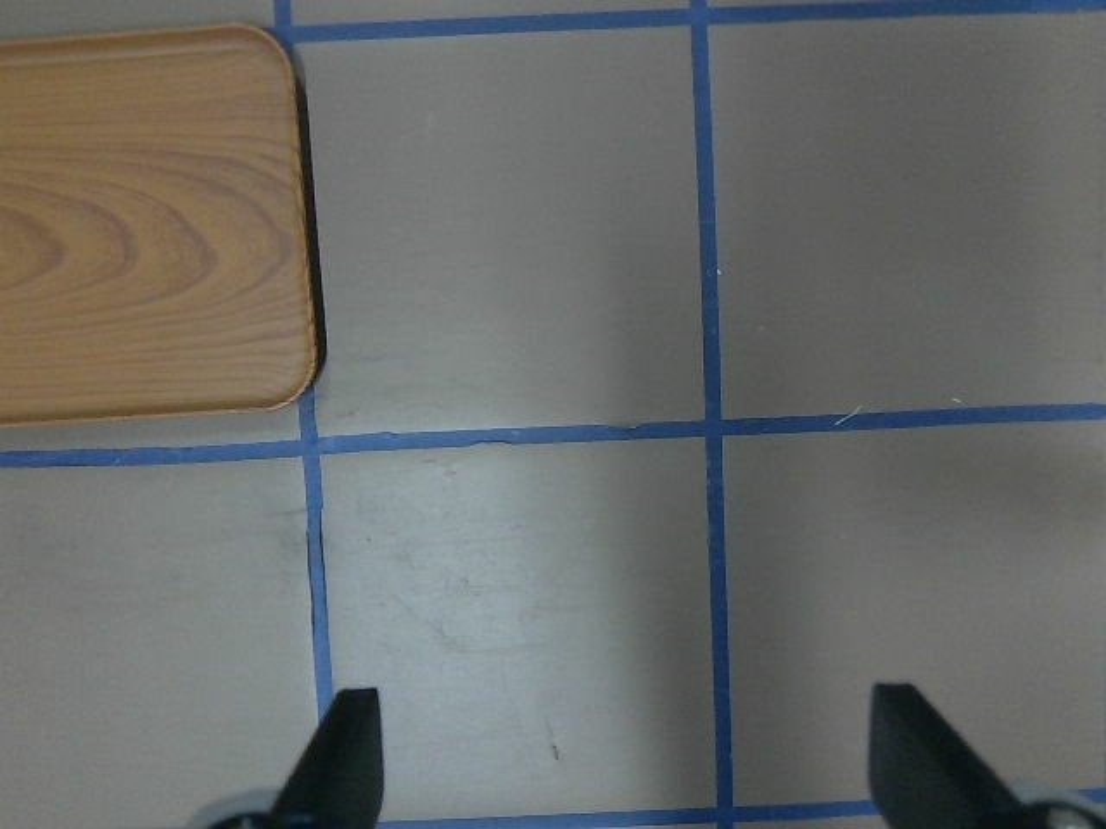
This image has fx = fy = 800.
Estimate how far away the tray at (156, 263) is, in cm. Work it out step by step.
Physical span ≈ 22.1 cm
Edge pixels: (136, 33), (160, 412)
Apparent span = sqrt((160 - 136)^2 + (412 - 33)^2) = 380 px
Depth = focal length * physical span / apparent span = 800 * 22.1 / 380 = 46.5 cm
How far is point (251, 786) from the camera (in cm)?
49.2
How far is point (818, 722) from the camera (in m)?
0.490
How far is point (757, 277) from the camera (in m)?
0.474
